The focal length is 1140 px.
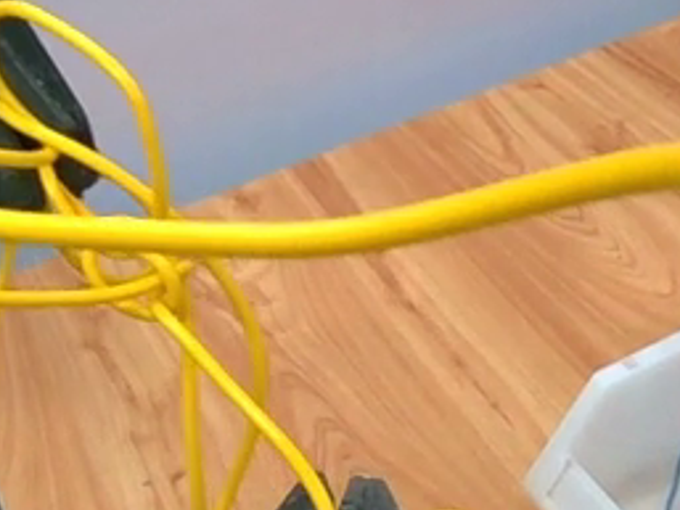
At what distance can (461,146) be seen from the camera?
77.0 centimetres

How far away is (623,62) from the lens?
82.1 cm

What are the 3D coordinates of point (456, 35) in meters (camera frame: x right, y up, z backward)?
(0.085, 0.156, -0.832)

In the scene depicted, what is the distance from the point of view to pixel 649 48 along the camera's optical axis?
0.832m

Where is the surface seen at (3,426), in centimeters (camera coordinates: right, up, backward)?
(-18.6, -9.6, -63.3)

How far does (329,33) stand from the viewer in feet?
2.593

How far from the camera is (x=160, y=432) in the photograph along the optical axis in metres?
0.611

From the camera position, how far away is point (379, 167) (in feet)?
2.512

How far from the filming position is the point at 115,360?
25.98 inches

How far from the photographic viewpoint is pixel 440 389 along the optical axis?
0.606 m

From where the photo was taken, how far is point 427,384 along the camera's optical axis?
0.610 meters

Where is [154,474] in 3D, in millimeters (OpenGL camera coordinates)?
(-96, -115, -589)
